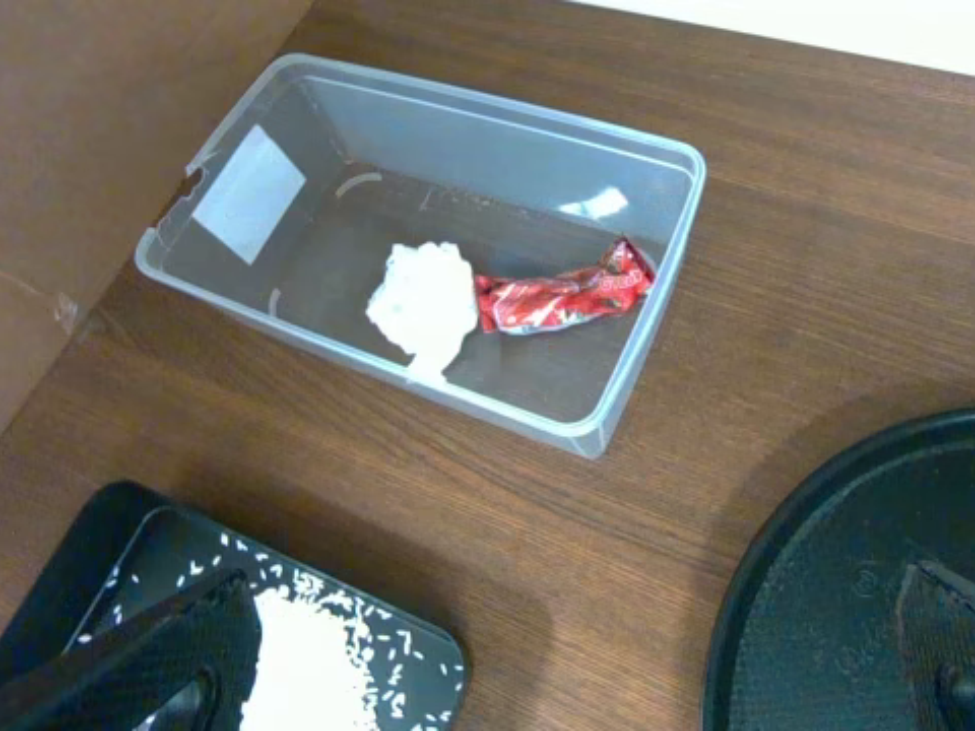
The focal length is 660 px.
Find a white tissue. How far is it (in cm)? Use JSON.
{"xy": [421, 311], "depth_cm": 44.4}
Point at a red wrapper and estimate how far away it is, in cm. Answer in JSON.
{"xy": [551, 303], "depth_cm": 43.0}
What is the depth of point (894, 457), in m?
0.387
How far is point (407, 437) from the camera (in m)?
0.439
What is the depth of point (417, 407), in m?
0.446
